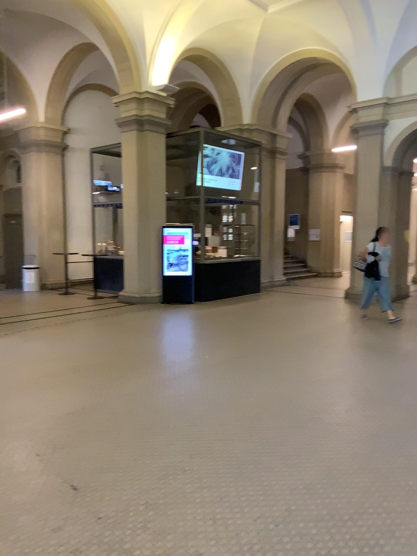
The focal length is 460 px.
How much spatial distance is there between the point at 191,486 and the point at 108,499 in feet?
1.69

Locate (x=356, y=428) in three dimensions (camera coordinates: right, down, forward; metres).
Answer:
(1.22, 1.28, 3.80)

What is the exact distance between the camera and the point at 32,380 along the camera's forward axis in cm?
489

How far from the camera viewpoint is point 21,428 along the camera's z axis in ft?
12.3

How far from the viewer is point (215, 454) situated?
3361 mm

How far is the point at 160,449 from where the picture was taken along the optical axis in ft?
11.2

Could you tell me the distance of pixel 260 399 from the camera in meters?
4.43

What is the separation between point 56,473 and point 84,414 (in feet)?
3.16

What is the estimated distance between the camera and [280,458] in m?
3.30

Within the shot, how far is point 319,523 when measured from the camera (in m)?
2.57

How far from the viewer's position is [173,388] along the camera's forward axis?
4688 millimetres

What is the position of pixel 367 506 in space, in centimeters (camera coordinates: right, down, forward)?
(94, 138, 272)

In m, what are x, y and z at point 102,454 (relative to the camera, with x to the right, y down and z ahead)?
(-0.77, 1.32, 3.35)

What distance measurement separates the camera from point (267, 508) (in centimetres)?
271
